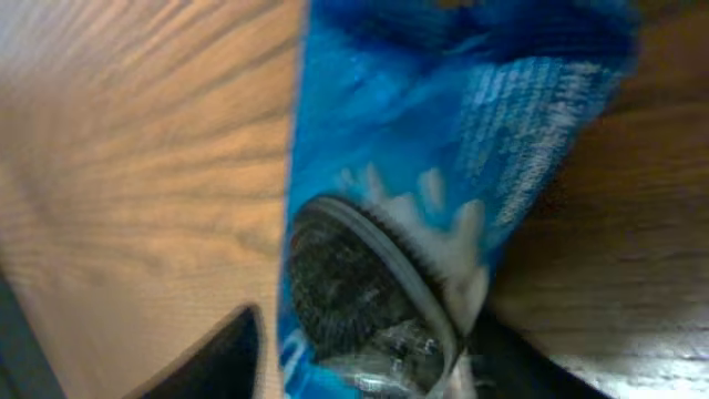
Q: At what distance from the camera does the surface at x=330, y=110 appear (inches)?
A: That's 2.6in.
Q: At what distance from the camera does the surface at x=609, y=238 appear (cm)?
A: It's about 7.3cm away.
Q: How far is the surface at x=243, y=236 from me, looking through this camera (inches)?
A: Roughly 5.4in from the viewpoint.
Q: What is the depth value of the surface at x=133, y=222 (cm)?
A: The surface at x=133, y=222 sits about 17.9cm away.
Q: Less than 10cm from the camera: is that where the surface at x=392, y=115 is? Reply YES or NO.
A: YES
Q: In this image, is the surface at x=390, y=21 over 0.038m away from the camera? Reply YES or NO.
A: YES
